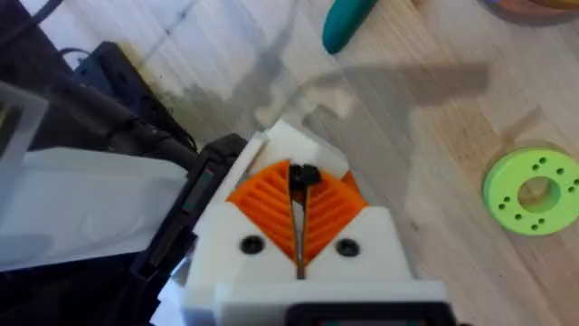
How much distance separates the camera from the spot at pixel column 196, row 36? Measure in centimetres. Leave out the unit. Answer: 37.0
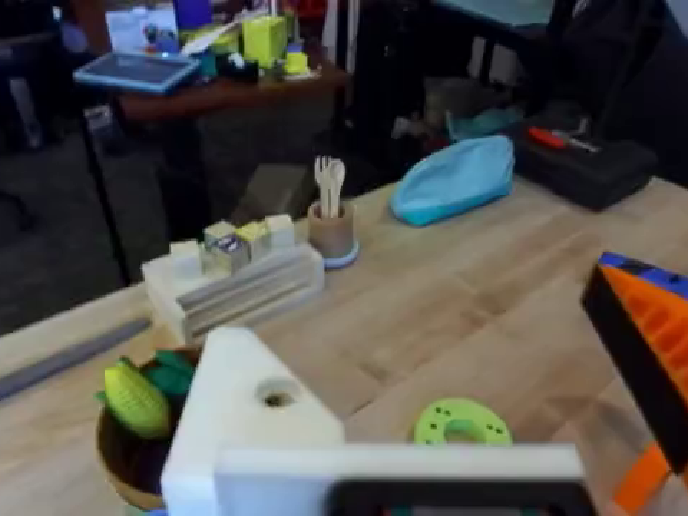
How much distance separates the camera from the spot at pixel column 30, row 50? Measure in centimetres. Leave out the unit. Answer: 263.4
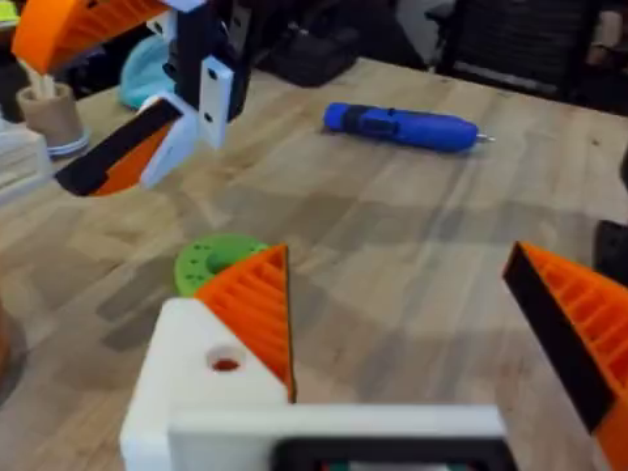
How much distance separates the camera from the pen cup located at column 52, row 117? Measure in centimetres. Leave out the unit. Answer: 52.4
